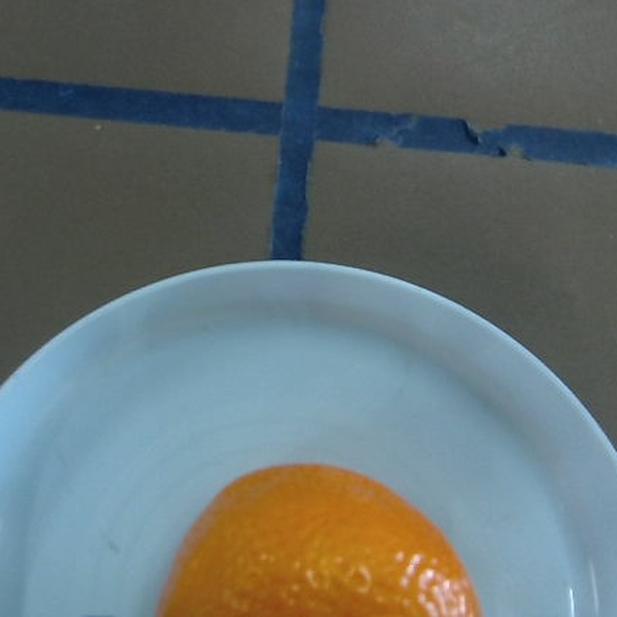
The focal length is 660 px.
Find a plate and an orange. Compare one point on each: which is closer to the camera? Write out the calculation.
Plate: at (217, 373), depth: about 17.8 cm
Orange: at (299, 538), depth: about 14.7 cm
Comparison: 14.7 < 17.8
Closer: orange
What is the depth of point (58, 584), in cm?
17.7
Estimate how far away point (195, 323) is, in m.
0.174
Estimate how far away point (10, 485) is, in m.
0.173
